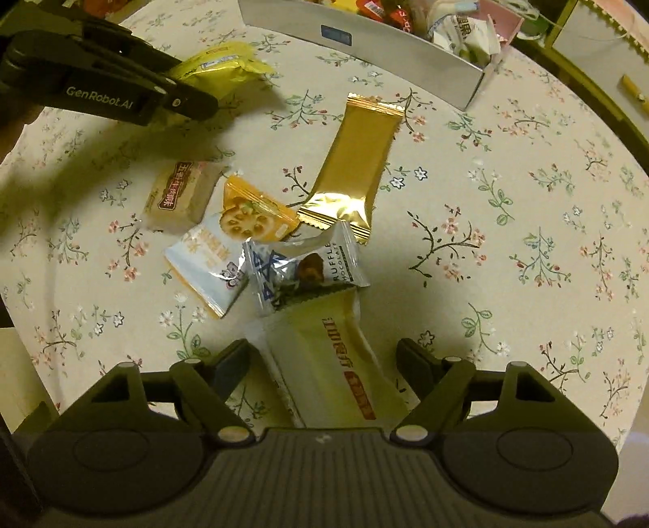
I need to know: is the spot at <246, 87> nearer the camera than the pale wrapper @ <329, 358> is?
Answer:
Nope
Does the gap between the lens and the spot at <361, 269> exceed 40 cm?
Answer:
Nope
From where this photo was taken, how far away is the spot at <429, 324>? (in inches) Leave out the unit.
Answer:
6.3
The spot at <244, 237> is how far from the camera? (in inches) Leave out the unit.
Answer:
6.1
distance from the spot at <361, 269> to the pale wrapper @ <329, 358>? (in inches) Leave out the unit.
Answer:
2.0
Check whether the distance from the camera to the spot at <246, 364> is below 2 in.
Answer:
Nope
